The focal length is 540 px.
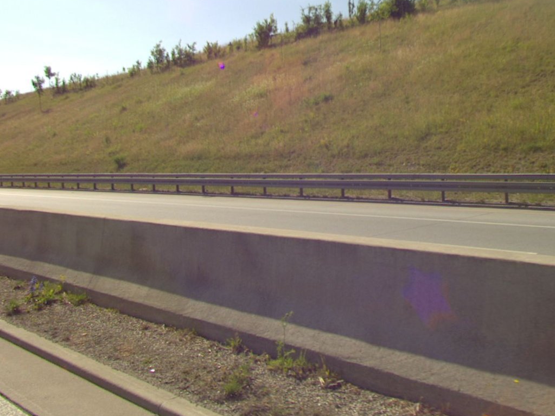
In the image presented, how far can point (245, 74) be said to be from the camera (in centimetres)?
5018

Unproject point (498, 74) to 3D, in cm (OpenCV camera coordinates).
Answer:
(1094, -642, 2611)

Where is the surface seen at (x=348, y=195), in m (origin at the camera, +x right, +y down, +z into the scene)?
(2.65, -0.46, 20.30)

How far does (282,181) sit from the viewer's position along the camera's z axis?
21438mm

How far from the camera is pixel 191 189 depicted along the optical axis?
88.3ft

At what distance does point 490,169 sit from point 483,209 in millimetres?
3967

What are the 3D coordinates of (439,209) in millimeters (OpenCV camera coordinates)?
(4781, 28, 15999)

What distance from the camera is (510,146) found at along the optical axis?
19.5 metres

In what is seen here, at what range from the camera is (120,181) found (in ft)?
97.2

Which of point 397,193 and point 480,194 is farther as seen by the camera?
point 397,193

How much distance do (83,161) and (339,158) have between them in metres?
23.9

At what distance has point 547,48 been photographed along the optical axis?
88.9 feet

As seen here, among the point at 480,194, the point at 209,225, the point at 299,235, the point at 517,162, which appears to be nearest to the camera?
the point at 299,235

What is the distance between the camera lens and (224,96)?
145 feet

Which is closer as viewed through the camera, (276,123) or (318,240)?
(318,240)

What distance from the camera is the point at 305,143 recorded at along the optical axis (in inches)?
1071

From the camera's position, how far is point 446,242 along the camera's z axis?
30.0ft

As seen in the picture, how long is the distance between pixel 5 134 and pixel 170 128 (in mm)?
40007

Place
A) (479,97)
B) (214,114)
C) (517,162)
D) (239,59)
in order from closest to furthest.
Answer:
(517,162) < (479,97) < (214,114) < (239,59)

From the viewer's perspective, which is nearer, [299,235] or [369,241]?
[369,241]

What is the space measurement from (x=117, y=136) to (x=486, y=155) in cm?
3224

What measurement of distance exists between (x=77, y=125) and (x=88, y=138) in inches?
396

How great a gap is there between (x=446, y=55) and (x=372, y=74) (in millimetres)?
4641
